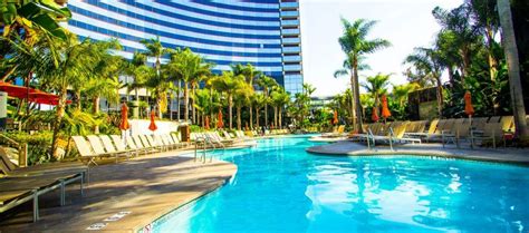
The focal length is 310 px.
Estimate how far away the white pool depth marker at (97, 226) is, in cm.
336.1
